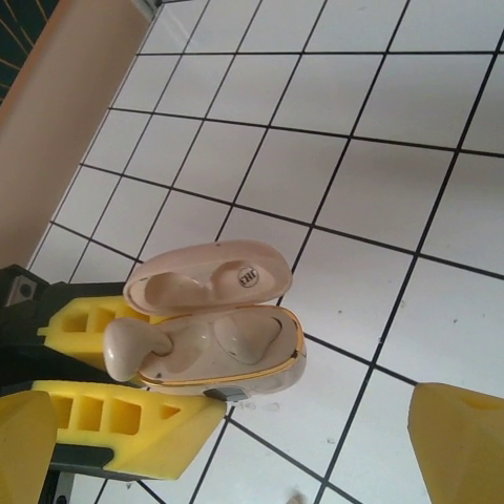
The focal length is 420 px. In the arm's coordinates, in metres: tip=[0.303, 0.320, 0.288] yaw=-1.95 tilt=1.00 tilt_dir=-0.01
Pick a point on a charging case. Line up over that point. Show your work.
Charging case: pixel (237, 347)
Where the gripper would land: (408, 437)
Offset right in the picture ~ -0.007 m
Offset up in the picture ~ 0.019 m
Picture right, in the arm's axes = (cos(yaw), sin(yaw)) = (cos(-1.95), sin(-1.95)) = (-0.370, -0.929)
Picture up, in the arm's axes = (-sin(yaw), cos(yaw)) = (0.929, -0.370)
Move = offset right * picture right + offset up * picture up = -0.007 * (-0.370, -0.929) + 0.019 * (0.929, -0.370) = (0.020, -0.001) m
New position = tip + move = (0.303, 0.320) + (0.020, -0.001) = (0.323, 0.319) m
Distance to move = sqrt(0.020**2 + (-0.001)**2) = 0.02002 m
Already lined up (within 0.02 m)? 0.02002 >= 0.02, so no
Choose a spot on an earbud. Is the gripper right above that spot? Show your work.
Earbud: pixel (130, 338)
Where the gripper would land: (408, 437)
Offset right in the picture ~ -0.033 m
Offset up in the picture ~ 0.021 m
Picture right, in the arm's axes = (cos(yaw), sin(yaw)) = (cos(-1.95), sin(-1.95)) = (-0.370, -0.929)
Picture up, in the arm's axes = (-sin(yaw), cos(yaw)) = (0.929, -0.370)
Move = offset right * picture right + offset up * picture up = -0.033 * (-0.370, -0.929) + 0.021 * (0.929, -0.370) = (0.032, 0.023) m
New position = tip + move = (0.303, 0.320) + (0.032, 0.023) = (0.335, 0.343) m
Distance to move = sqrt(0.032**2 + 0.023**2) = 0.039 m
Lined up (within 0.02 m)? 0.039 >= 0.02, so no
